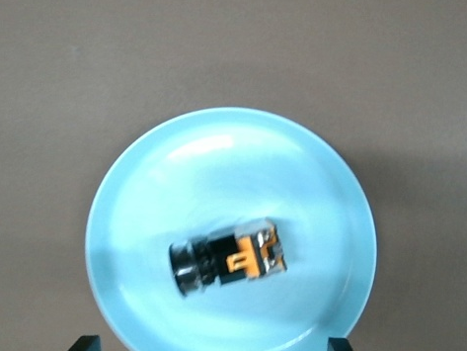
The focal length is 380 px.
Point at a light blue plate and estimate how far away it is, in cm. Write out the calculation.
Position in the image: (220, 167)
Endpoints: (131, 348), (330, 148)
Size in the image = sqrt((330 - 131)^2 + (348 - 148)^2) = 282 px
Physical size: about 18.6 cm
Distance = focal length * physical size / size in the image = 380 * 18.6 / 282 = 25.1 cm
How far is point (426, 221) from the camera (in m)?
0.251
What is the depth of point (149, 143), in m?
0.239
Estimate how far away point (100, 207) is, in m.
0.247
